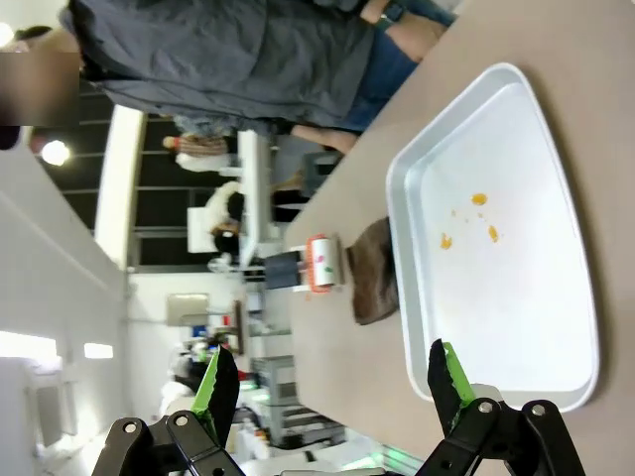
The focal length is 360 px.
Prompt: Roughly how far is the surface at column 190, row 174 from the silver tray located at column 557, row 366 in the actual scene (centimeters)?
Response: 639.2 cm

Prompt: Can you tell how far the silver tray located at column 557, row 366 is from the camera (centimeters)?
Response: 28.4 cm

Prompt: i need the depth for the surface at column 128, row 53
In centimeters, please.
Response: 52.9 cm

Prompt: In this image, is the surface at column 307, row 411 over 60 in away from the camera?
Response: yes

